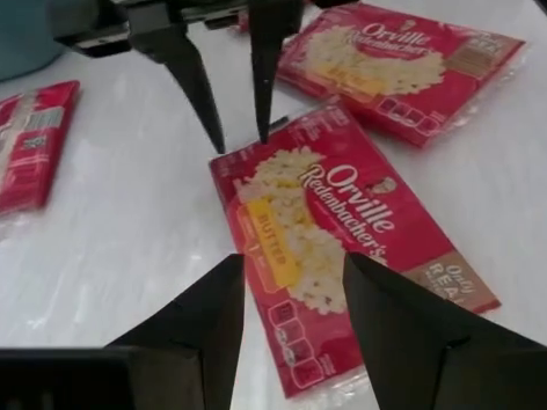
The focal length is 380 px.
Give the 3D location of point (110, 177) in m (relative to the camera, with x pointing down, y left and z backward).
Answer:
(-0.022, 0.131, -0.296)

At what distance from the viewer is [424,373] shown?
0.213ft

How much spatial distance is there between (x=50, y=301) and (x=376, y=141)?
239 mm

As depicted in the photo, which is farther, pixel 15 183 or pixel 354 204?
pixel 15 183

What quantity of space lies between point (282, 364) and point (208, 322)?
0.402 ft

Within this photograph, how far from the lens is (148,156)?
0.981 ft

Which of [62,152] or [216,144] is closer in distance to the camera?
[216,144]

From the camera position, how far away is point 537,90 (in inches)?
9.53

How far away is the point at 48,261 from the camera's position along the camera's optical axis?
0.260 m

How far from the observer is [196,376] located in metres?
0.055

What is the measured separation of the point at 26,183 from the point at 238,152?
183 mm

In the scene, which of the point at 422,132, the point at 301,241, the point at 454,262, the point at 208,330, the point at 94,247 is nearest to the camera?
the point at 208,330

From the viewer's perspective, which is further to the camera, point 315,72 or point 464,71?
point 315,72

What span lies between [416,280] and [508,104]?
0.143 metres

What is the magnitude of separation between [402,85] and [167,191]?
7.03 inches

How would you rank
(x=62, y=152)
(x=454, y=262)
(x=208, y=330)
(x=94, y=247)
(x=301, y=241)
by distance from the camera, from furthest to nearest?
(x=62, y=152), (x=94, y=247), (x=301, y=241), (x=454, y=262), (x=208, y=330)

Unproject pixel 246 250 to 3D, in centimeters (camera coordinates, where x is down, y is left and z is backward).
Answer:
(2.6, 1.6, -21.2)

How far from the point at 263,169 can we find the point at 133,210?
0.102 meters

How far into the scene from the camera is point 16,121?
13.74 inches

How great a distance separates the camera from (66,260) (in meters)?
0.257

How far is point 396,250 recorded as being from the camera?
0.612ft

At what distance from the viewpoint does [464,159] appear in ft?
0.741

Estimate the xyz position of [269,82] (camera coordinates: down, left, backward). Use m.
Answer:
(-0.068, 0.003, -0.211)
